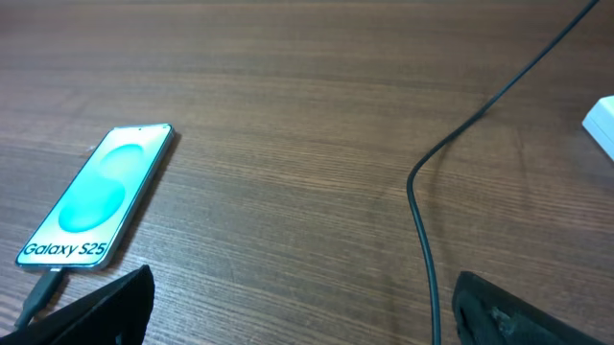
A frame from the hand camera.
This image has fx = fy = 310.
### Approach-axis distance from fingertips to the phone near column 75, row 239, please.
Around 0.103 meters to go.

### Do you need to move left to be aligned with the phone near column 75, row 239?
Yes

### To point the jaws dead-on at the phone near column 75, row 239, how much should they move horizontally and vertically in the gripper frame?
Shift 0.160 meters left and 0.061 meters down.

